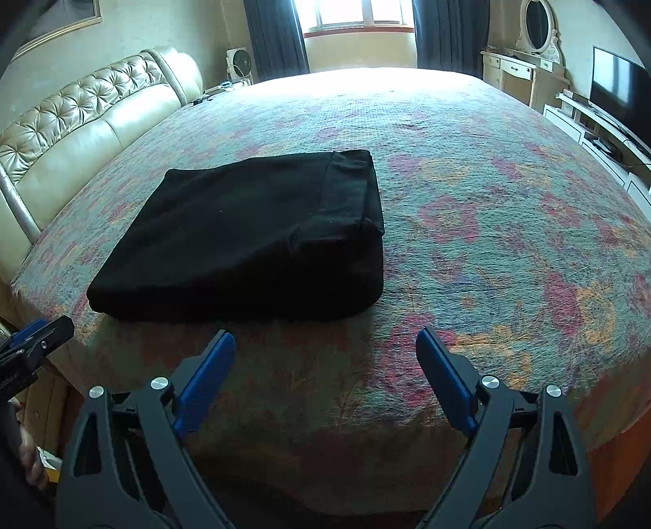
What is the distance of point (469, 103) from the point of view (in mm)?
560

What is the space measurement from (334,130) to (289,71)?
274.7 centimetres

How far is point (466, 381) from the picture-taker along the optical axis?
7.2 cm

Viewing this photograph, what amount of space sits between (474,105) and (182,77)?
1778 millimetres

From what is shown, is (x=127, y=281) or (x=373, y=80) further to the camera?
(x=373, y=80)

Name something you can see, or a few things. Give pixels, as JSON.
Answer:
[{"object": "oval mirror", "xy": [536, 20]}]

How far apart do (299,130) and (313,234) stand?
414 millimetres

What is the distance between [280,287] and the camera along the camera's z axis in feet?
0.557

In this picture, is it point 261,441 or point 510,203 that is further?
point 510,203

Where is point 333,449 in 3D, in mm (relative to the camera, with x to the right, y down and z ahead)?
(5, 117, 125)

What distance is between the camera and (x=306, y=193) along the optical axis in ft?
0.704

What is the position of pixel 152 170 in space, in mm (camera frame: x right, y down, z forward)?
(-467, -248, 526)

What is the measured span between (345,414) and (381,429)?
1.02 inches

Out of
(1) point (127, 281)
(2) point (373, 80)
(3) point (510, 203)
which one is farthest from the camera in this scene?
(2) point (373, 80)

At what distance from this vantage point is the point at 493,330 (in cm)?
15.7

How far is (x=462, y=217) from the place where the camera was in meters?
0.242

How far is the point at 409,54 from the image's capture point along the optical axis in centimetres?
209.2

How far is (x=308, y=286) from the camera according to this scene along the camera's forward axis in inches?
6.64
